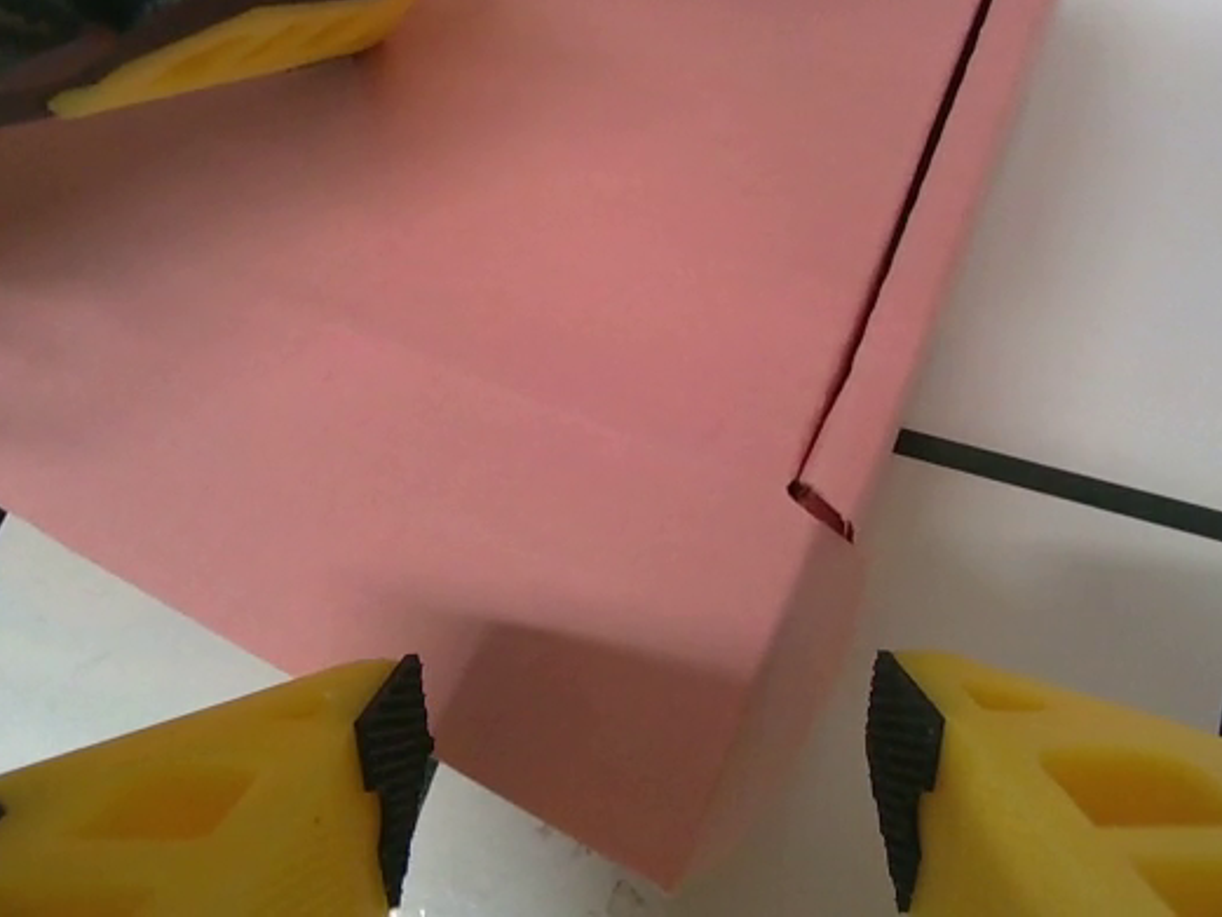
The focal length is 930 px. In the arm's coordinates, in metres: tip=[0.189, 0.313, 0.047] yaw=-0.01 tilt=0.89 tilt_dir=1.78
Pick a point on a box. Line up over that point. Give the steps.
Box: at (627, 730)
Spot straight below the gripper: (647, 706)
Gap right in the image ≈ -0.003 m
Gap up in the image ≈ -0.002 m
Image right, in the arm's axes = (cos(yaw), sin(yaw)) = (cos(-0.01), sin(-0.01)) = (1.000, -0.010)
Image up, in the arm's axes = (-sin(yaw), cos(yaw)) = (0.010, 1.000)
Move = gap right · image right + gap up · image up = -0.003 · (1.000, -0.010) + (-0.002) · (0.010, 1.000) = (-0.003, -0.002) m
Goal = tip + move = (0.189, 0.313) + (-0.003, -0.002) = (0.186, 0.311) m
Length of the move = √((-0.003)² + (-0.002)²) = 0.004 m
Lined up before moving (within 0.02 m)? 0.004 < 0.02, so yes
